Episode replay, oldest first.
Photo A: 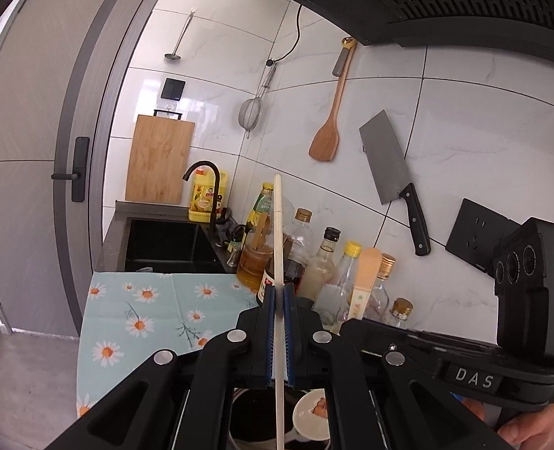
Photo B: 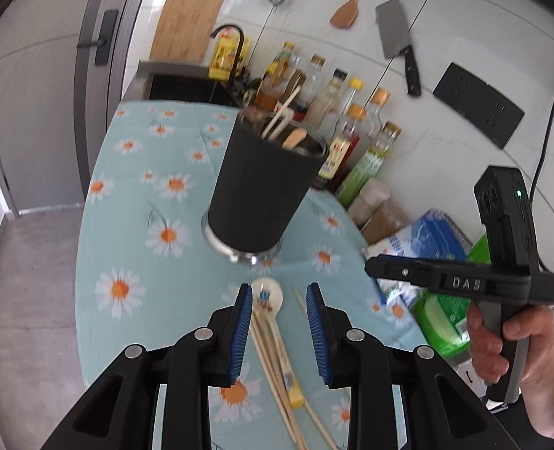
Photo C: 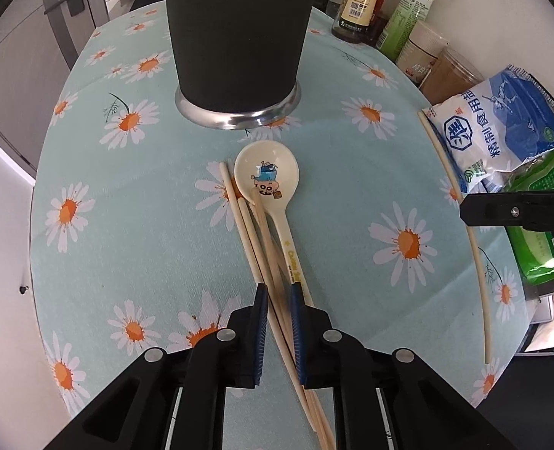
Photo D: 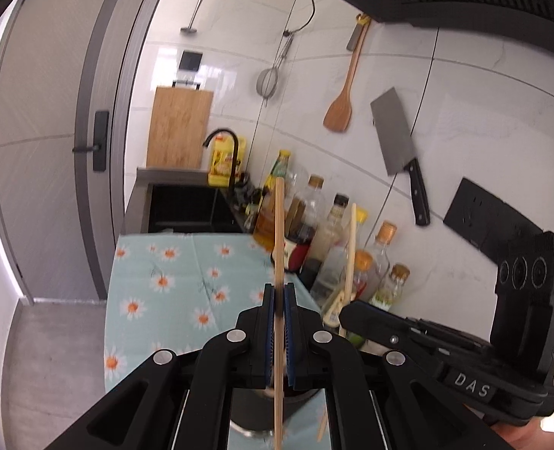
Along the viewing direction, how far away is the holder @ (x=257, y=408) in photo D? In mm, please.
Maybe 188 millimetres.
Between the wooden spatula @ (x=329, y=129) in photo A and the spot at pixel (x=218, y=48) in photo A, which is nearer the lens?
The wooden spatula @ (x=329, y=129) in photo A is nearer the lens.
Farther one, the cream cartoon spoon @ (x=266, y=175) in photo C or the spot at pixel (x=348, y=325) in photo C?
The cream cartoon spoon @ (x=266, y=175) in photo C, by depth.
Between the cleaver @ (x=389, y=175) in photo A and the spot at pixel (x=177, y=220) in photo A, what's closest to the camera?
The nearer one is the cleaver @ (x=389, y=175) in photo A.
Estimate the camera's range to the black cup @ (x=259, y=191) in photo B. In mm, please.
About 233 millimetres.
